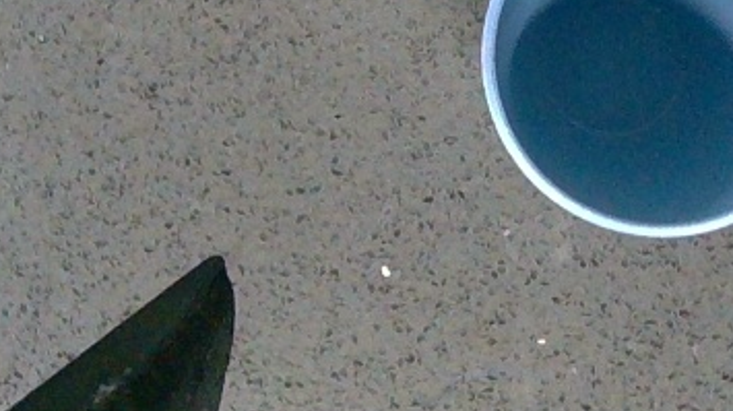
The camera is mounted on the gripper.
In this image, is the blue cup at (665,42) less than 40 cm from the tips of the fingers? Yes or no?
yes

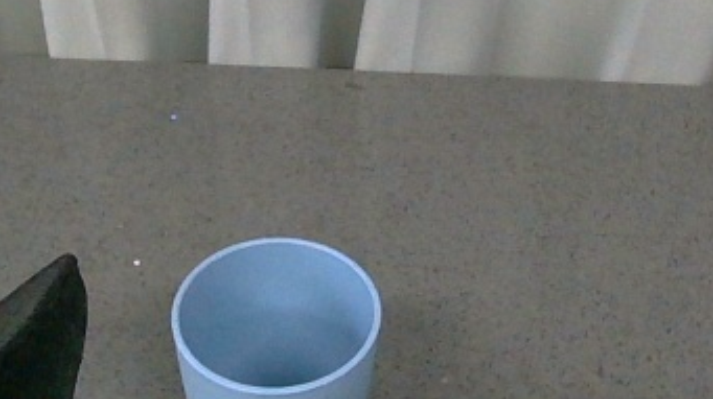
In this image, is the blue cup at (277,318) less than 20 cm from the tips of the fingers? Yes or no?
no

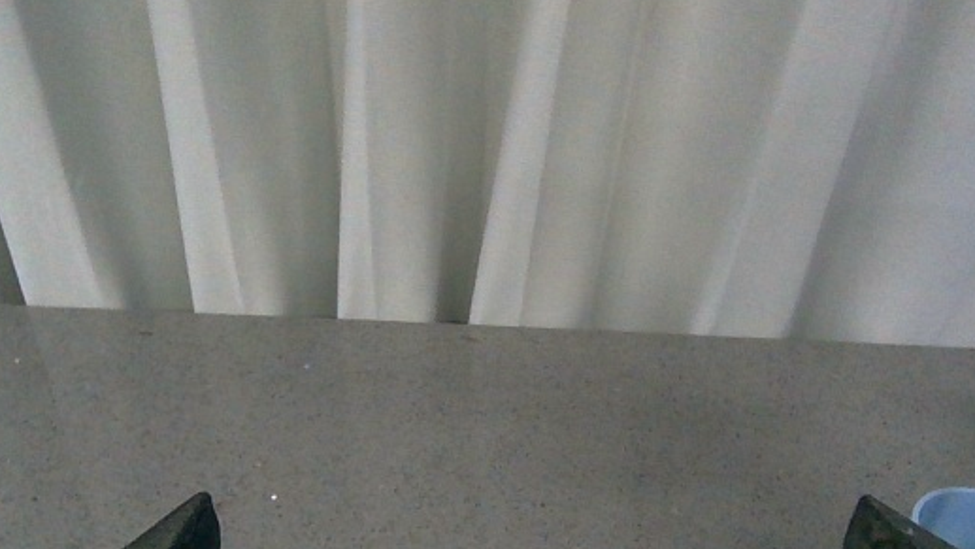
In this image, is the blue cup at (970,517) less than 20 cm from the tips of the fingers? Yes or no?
no

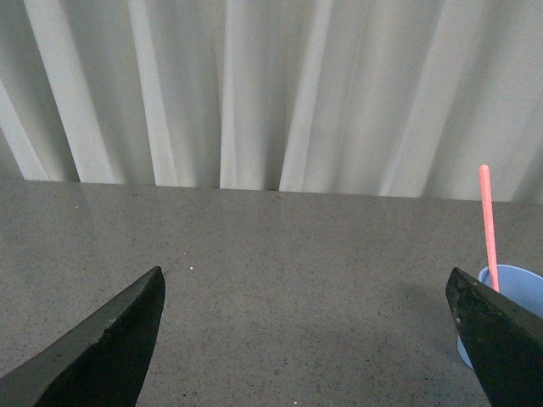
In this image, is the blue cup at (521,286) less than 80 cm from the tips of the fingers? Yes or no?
yes

